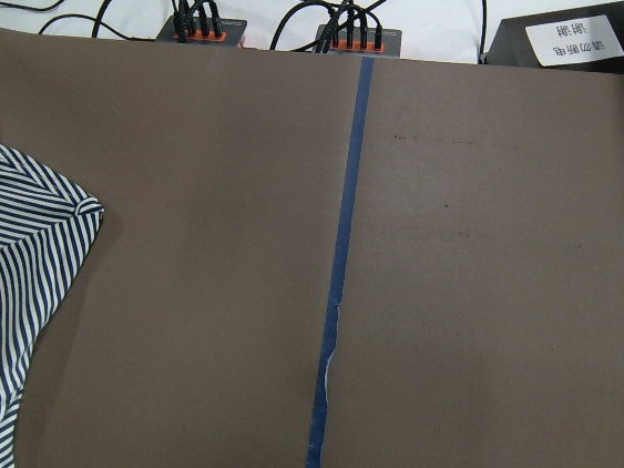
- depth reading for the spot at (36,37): 0.479m.
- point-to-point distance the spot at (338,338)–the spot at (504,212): 0.161m.
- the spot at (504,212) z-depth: 0.398m.
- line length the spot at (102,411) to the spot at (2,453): 0.070m.
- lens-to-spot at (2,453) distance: 0.343m.
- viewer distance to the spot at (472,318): 0.370m.
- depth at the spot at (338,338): 0.368m.
